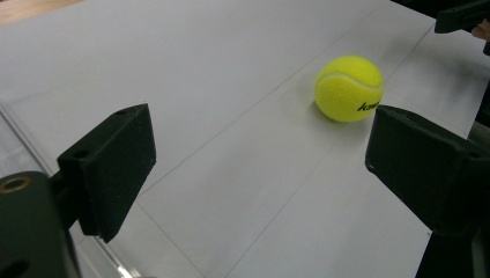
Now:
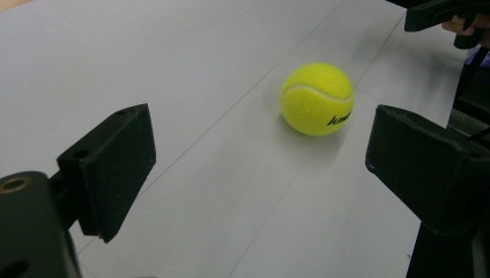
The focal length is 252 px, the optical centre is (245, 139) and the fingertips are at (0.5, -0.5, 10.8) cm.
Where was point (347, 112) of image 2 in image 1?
[376, 100]
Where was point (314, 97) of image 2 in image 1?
[348, 84]
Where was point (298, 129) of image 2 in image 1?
[329, 114]
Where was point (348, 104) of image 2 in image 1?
[378, 93]
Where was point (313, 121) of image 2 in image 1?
[345, 105]
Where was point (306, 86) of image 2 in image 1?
[341, 74]
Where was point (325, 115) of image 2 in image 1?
[356, 100]
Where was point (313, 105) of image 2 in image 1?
[346, 91]
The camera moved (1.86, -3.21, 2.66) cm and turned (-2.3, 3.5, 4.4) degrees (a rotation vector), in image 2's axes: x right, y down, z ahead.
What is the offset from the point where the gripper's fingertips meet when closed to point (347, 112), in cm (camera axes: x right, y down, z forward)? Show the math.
In image 1: (376, 100)
Lens distortion: small
Corrected for the turn = (376, 100) rotated by (2.3, -3.5, -4.4) degrees = (354, 82)
Disparity in y = 82 − 112 = -30 px
Pixels from centre = 82 − 139 = -57 px
Depth = (focal length × move down − pixels from centre × move ahead) ÷ disparity = (252 × (-3.21) − (-57) × 2.66) ÷ (-30) = (-808.92 − (-151.62)) ÷ (-30) = -657.3 ÷ (-30) = 21.9 cm
Right of the camera = (x − centre x) × depth ÷ focal length = (347 − 245) × 21.9 ÷ 252 = 8.9 cm
Down from the camera = (y − centre y) × depth ÷ focal length = (112 − 139) × 21.9 ÷ 252 = -2.3 cm
From the fingertips = (right, down, depth) − fingertips = (8.9, -2.3, 21.9) − (0.5, -0.5, 10.8) = (8.4, -1.8, 11.1) cm
Between the fingers? no
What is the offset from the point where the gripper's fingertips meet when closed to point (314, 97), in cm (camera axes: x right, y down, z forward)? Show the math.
In image 1: (348, 84)
Lens distortion: small
Corrected for the turn = (348, 84) rotated by (2.3, -3.5, -4.4) degrees = (327, 68)
Disparity in y = 68 − 97 = -29 px
Pixels from centre = 68 − 139 = -71 px
Depth = (focal length × move down − pixels from centre × move ahead) ÷ disparity = (252 × (-3.21) − (-71) × 2.66) ÷ (-29) = (-808.92 − (-188.86)) ÷ (-29) = -620.06 ÷ (-29) = 21.4 cm
Right of the camera = (x − centre x) × depth ÷ focal length = (314 − 245) × 21.4 ÷ 252 = 5.9 cm
Down from the camera = (y − centre y) × depth ÷ focal length = (97 − 139) × 21.4 ÷ 252 = -3.6 cm
From the fingertips = (right, down, depth) − fingertips = (5.9, -3.6, 21.4) − (0.5, -0.5, 10.8) = (5.4, -3.1, 10.6) cm
Between the fingers? no
